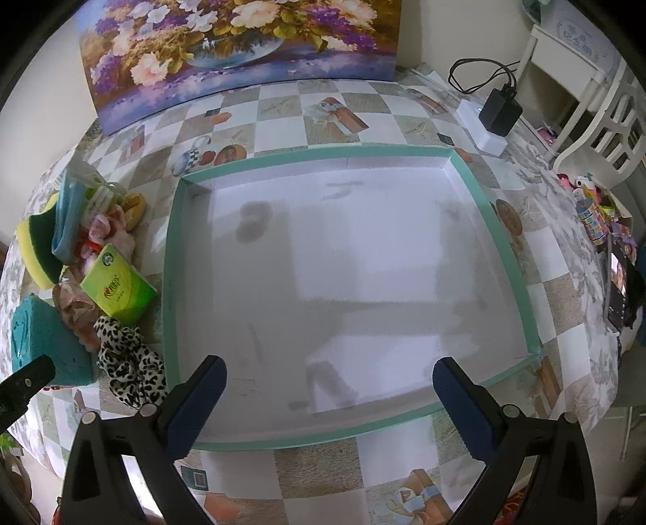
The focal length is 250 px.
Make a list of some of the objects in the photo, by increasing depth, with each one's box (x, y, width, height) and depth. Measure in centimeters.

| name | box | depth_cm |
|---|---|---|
| leopard print scrunchie | [94, 316, 72, 93] | 14.3 |
| white tray | [162, 146, 377, 304] | 19.3 |
| white power strip | [457, 100, 51, 56] | 28.2 |

